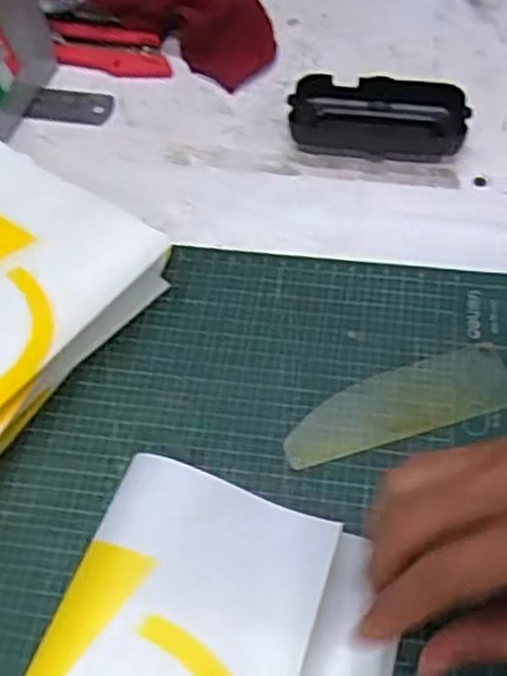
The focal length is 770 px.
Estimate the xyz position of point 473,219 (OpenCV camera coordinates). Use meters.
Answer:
(0.137, -0.074, 0.473)

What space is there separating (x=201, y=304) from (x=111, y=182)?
125 millimetres

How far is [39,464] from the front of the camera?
39.5cm

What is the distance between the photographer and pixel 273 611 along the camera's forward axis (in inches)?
11.63

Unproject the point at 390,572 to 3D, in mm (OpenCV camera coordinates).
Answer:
(51, 87, 279)

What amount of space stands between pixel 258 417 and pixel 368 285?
105 mm

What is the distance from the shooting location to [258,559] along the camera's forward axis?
0.302 meters

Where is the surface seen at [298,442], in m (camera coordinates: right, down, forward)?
(0.023, 0.054, 0.388)

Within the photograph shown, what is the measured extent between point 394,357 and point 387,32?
288 millimetres

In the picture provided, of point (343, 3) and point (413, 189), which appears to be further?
point (343, 3)

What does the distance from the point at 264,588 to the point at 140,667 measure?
0.179 feet

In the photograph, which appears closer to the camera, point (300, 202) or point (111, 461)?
point (111, 461)

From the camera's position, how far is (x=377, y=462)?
15.01 inches

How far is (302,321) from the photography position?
0.434 metres

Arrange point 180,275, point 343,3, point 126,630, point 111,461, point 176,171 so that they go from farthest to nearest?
point 343,3 → point 176,171 → point 180,275 → point 111,461 → point 126,630

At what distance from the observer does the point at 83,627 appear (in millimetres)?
287

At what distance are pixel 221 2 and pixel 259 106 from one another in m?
0.086

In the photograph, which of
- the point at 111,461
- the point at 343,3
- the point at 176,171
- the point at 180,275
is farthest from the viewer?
the point at 343,3

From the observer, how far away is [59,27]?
0.591m

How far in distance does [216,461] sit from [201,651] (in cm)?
11.5

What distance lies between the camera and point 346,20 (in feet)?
1.950

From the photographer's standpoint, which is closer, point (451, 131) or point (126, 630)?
point (126, 630)

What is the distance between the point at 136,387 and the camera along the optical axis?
1.369 ft
